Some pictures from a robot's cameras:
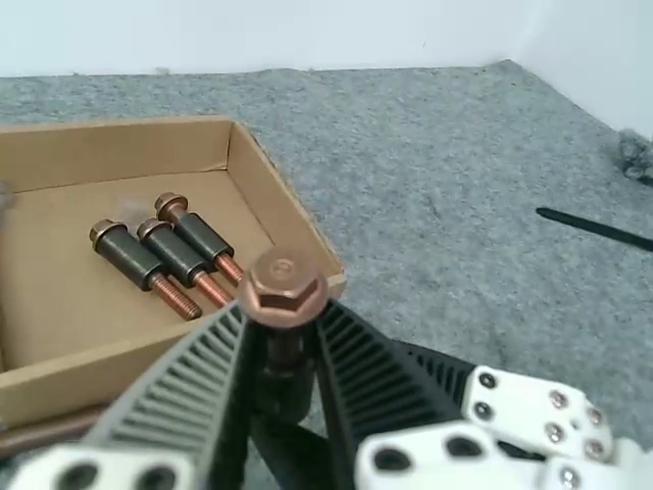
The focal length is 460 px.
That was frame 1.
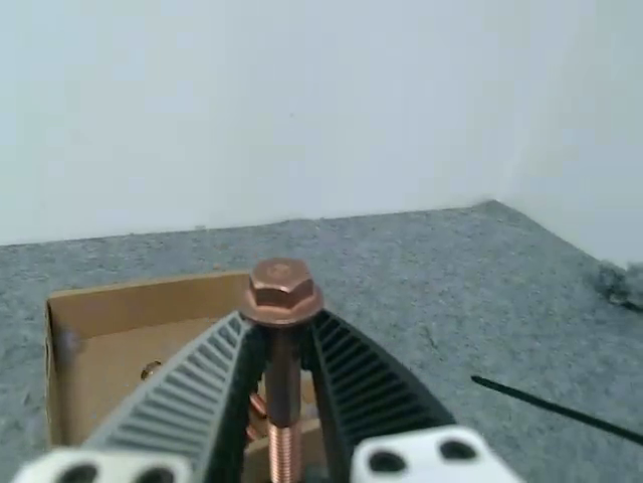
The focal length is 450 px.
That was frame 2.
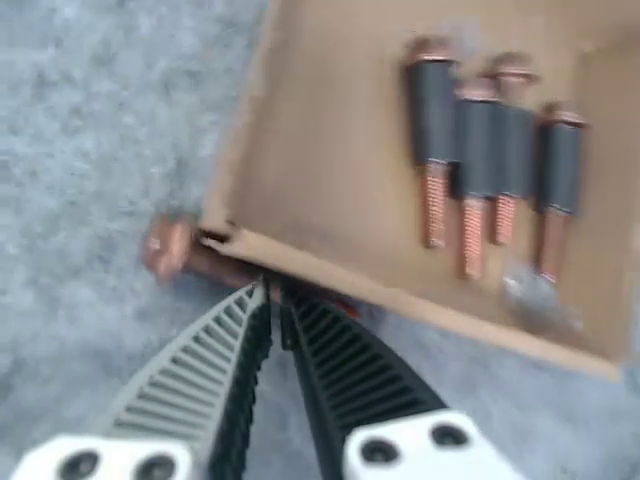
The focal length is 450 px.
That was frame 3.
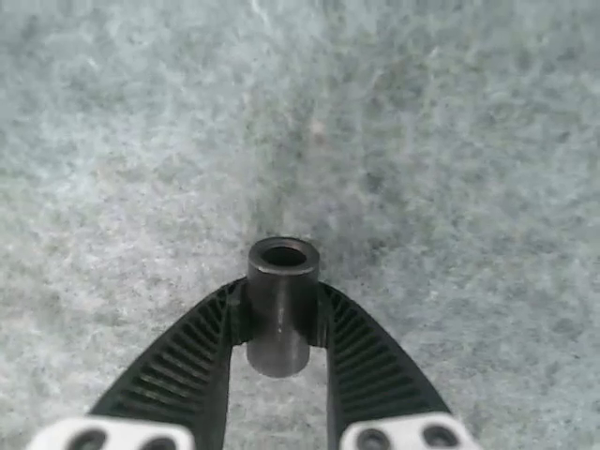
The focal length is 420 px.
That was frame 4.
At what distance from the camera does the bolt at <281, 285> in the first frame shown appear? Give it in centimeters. 10.4 cm.
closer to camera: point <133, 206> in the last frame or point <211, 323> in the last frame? Point <211, 323> in the last frame is nearer the lens.
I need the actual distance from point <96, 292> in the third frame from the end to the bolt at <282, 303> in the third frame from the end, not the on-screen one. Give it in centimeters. 25.0 cm or so.
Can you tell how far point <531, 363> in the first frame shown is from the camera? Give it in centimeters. Estimated at 27.2 cm.
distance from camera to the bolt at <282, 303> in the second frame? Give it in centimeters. That's 10.8 cm.
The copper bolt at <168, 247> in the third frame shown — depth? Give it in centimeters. The camera is 12.0 cm from the copper bolt at <168, 247> in the third frame shown.
